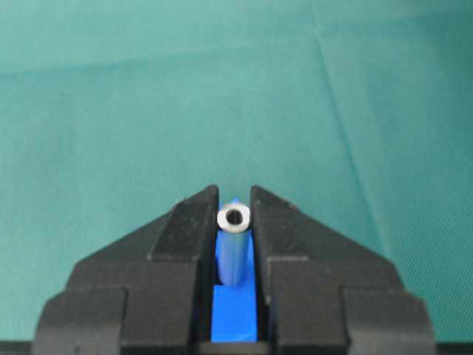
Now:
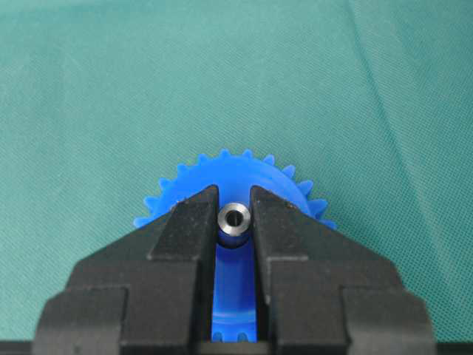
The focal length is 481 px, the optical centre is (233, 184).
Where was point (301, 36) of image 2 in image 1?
[284, 96]
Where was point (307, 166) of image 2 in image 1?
hidden
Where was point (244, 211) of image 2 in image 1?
moved
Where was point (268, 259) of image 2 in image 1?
on the gripper
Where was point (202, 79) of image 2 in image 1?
[197, 133]
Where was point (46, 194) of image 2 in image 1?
[59, 233]
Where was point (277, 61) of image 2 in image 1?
[263, 118]
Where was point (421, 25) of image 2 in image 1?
[388, 88]
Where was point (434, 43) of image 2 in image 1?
[398, 104]
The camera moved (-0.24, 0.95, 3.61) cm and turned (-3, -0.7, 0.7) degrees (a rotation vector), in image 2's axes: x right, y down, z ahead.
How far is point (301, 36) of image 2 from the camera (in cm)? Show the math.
In image 1: (284, 96)
Lens distortion: small
Corrected for the turn = (284, 96) rotated by (3, 0.7, -0.7) degrees = (289, 69)
Shift in y = 69 - 36 = 33 px
Pixels from centre = 69 - 184 = -115 px
Depth = (focal length * move down - pixels from centre * move ahead) / shift = (481 * 0.95 - (-115) * 3.61) / 33 = (456.95 - (-415.15)) / 33 = 872.1 / 33 = 26.4 cm
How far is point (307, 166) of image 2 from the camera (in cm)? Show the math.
In image 1: hidden, so can't triangulate
Depth ~ 22.8 cm
